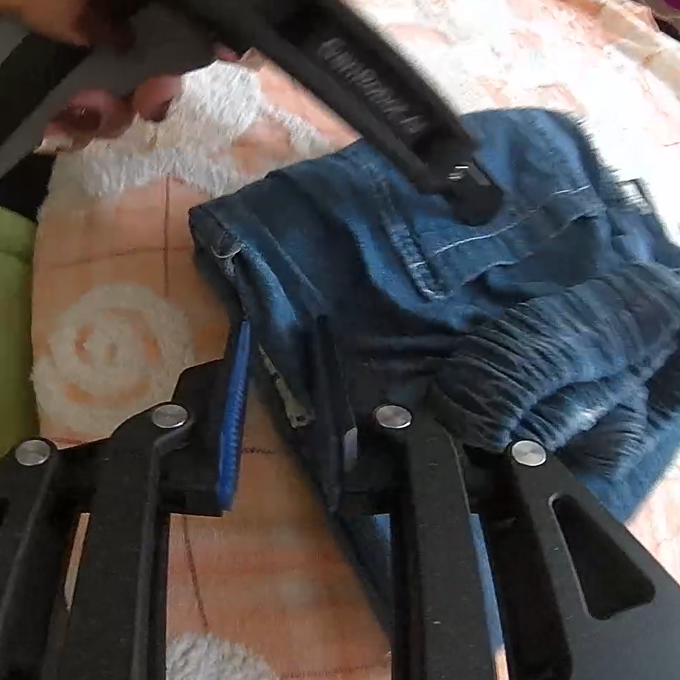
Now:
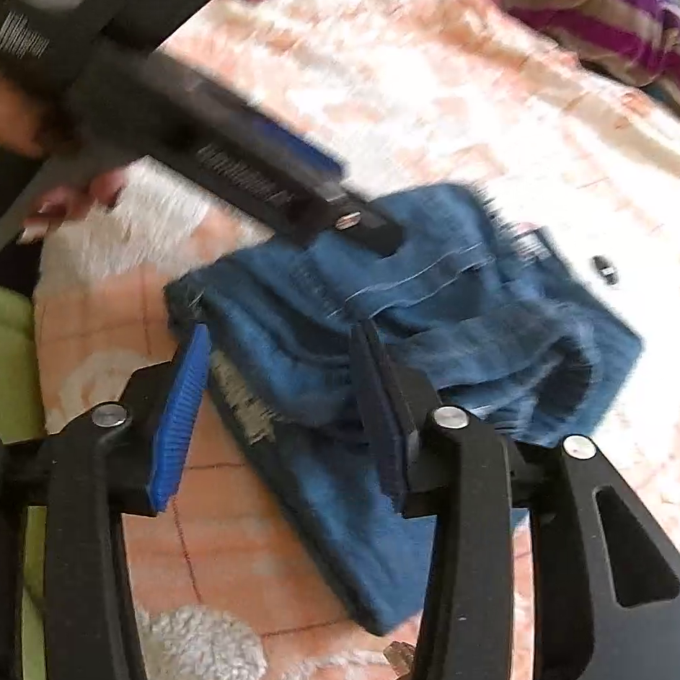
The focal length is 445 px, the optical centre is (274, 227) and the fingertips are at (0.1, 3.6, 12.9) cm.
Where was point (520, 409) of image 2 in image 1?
[635, 406]
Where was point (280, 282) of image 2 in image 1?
[349, 208]
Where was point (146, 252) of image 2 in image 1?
[173, 162]
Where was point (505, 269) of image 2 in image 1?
[615, 219]
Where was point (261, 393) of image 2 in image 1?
[310, 359]
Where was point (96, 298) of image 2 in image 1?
[105, 217]
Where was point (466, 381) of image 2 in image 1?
[579, 377]
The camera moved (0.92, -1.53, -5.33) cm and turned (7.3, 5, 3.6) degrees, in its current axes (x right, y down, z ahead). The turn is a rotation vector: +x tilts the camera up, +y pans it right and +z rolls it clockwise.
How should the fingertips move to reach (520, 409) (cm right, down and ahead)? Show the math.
In image 1: (635, 406)
Lens distortion: too large to triangulate
Depth by eye ≈ 16.0 cm
Right of the camera ≈ 10.7 cm
Down from the camera ≈ 7.9 cm
From the fingertips = (right, down, depth) - fingertips = (10.7, 7.9, 16.0) - (0.1, 3.6, 12.9) = (10.6, 4.3, 3.1) cm
If I closed now, would that point be between the fingertips? no
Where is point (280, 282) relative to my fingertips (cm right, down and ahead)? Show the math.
In image 1: (349, 208)
Lens distortion: small
Without the rotation = (349, 208) rotated by (-7.3, -5, -3.6) degrees = (310, 261)
Shift in x = 310 - 280 = 30 px
Pixels from centre = 310 - 274 = 36 px
Depth = (focal length · move right - pixels from centre · move ahead) / shift = (445 · 0.92 - 36 · (-5.33)) / 30 = (409.4 - (-191.88)) / 30 = 601.28 / 30 = 20.0 cm
Right of the camera = (x - centre x) · depth / focal length = (280 - 274) · 20.0 / 445 = 0.3 cm
Down from the camera = (y - centre y) · depth / focal length = (282 - 227) · 20.0 / 445 = 2.5 cm
From the fingertips = (right, down, depth) - fingertips = (0.3, 2.5, 20.0) - (0.1, 3.6, 12.9) = (0.2, -1.1, 7.1) cm
If I closed now, would that point be between the fingertips? no
